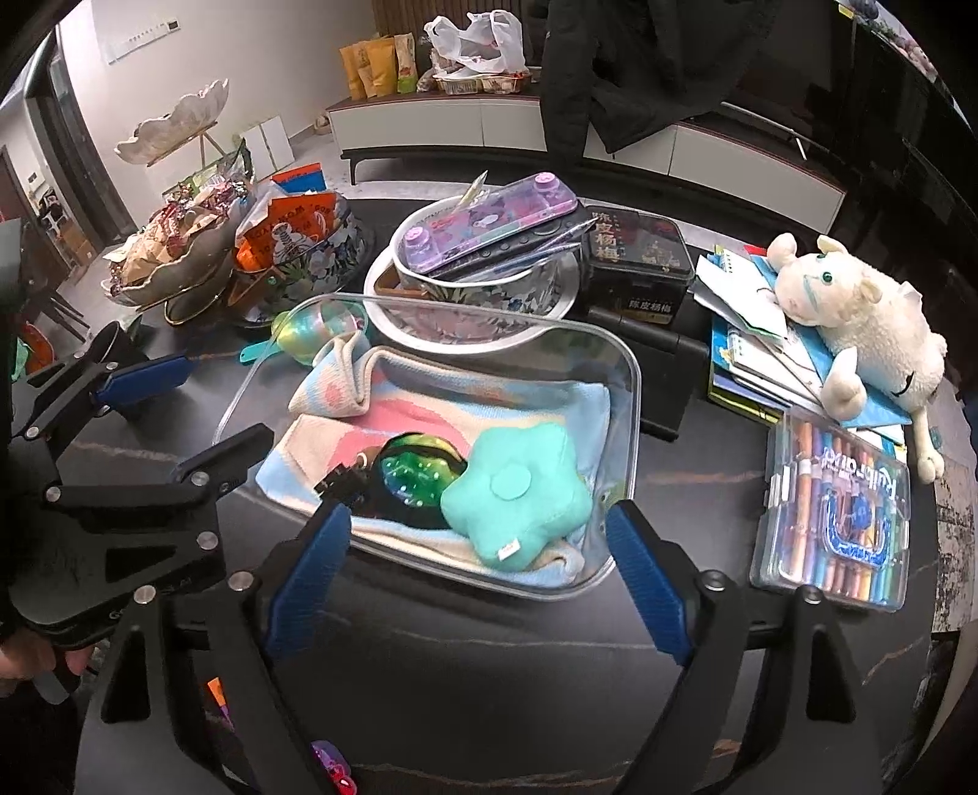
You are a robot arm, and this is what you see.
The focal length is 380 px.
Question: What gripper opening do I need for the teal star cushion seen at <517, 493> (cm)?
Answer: 7.3

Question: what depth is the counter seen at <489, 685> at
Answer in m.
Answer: 0.190

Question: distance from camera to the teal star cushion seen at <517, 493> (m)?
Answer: 0.176

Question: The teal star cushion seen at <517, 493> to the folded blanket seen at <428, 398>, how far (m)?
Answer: 0.136

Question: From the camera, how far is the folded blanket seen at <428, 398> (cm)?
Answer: 29.1

